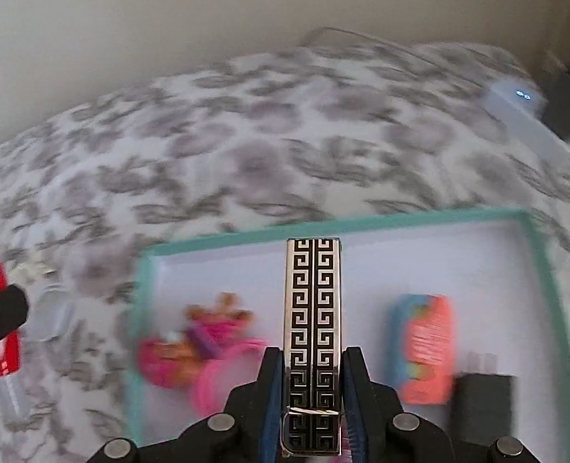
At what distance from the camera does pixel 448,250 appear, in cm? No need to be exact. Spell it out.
twenty-three centimetres
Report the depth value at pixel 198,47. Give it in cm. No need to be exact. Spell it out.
forty-two centimetres
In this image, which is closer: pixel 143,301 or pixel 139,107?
pixel 143,301
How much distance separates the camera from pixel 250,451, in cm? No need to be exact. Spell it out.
seven centimetres
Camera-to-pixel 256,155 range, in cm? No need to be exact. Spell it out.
thirty-one centimetres
